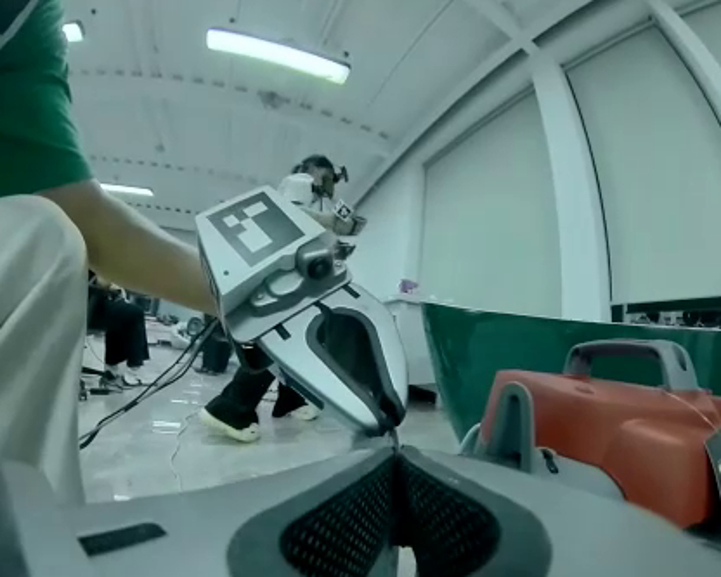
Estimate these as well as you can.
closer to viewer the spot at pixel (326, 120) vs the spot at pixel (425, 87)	the spot at pixel (425, 87)
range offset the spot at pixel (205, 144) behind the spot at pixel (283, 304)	3.14 m
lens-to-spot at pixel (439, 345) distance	0.90 m
